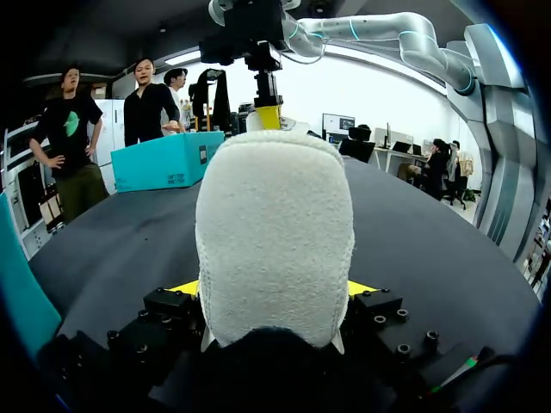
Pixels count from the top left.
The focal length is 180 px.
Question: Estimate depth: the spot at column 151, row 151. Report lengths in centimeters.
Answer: 38.0

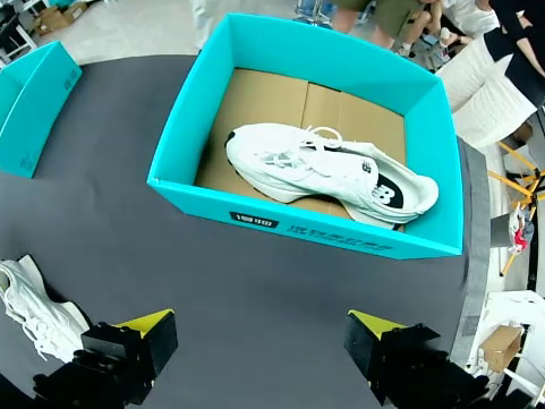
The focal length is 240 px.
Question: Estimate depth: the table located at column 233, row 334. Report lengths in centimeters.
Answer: 30.7

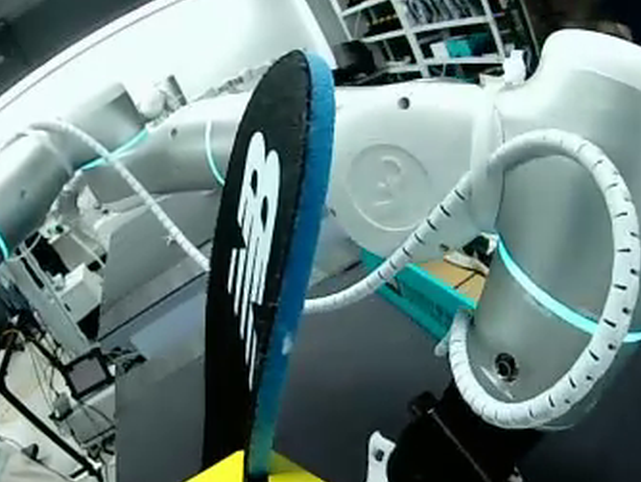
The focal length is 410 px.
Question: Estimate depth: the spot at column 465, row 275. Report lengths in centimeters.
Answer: 76.7

